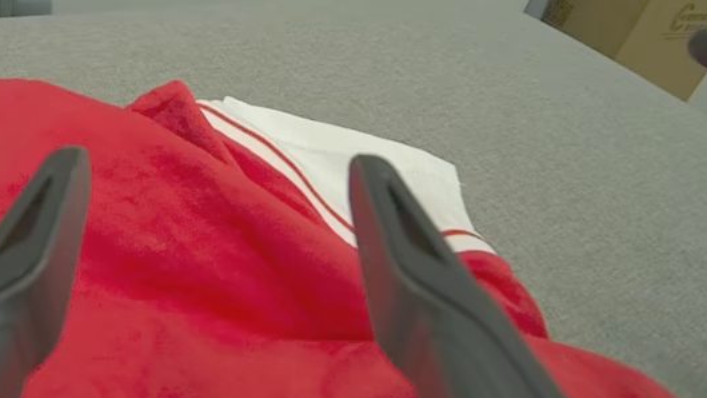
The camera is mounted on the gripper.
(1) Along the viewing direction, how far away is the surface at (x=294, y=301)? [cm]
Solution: roughly 23.0 centimeters
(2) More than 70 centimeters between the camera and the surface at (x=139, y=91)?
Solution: nope
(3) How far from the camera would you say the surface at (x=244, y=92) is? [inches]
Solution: roughly 13.5 inches
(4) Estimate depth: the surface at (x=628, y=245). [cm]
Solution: roughly 36.3 centimeters
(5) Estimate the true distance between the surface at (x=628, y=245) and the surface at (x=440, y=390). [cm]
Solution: roughly 30.6 centimeters
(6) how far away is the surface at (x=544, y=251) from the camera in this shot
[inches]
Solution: roughly 13.1 inches
